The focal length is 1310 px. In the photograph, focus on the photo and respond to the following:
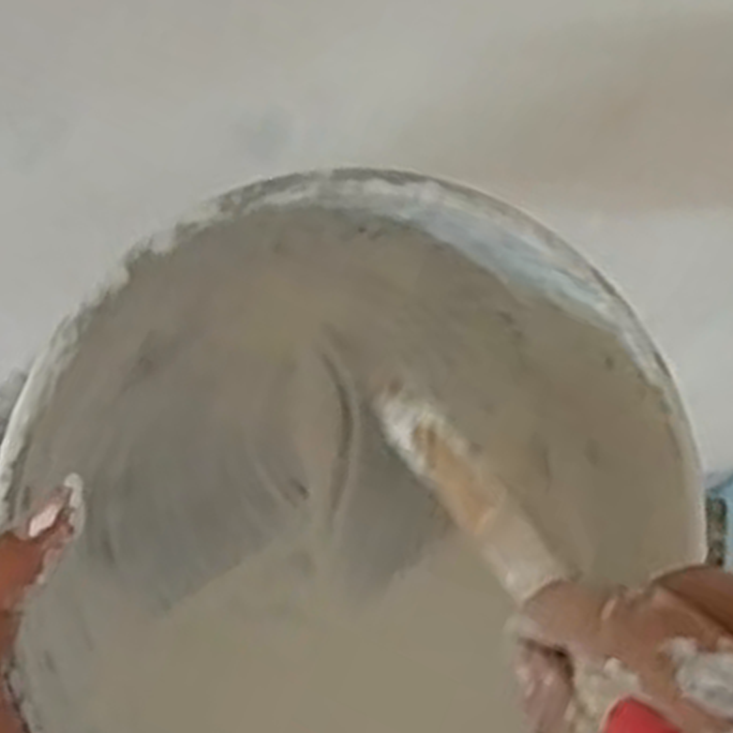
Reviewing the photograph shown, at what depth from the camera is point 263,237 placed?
394 mm

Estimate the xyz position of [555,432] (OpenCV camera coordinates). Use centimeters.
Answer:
(5.9, 2.1, 40.9)

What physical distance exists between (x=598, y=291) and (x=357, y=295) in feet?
0.277

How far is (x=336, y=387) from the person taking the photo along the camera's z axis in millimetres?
405

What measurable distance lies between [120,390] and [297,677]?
0.334ft

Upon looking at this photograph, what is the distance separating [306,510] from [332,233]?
0.085 m

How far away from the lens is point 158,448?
39.8 cm

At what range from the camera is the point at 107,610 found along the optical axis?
388mm

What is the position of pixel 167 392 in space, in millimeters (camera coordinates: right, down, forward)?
(-61, 8, 400)

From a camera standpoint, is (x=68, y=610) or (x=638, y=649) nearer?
(x=638, y=649)

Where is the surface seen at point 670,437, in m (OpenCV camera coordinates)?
(0.083, 0.020, 0.359)

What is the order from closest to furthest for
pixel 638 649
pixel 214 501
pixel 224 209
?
pixel 638 649, pixel 224 209, pixel 214 501

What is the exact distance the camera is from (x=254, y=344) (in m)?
0.405

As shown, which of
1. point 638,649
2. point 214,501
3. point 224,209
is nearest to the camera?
point 638,649

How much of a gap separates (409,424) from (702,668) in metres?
0.115

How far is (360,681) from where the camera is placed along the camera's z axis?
39.0cm

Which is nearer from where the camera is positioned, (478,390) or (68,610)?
(68,610)

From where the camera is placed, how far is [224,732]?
378 mm

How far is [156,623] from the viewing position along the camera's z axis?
39.2 cm

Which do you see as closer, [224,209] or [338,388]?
[224,209]

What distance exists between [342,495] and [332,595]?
30 millimetres

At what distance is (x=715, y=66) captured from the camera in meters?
0.433

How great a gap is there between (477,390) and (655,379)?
81 millimetres
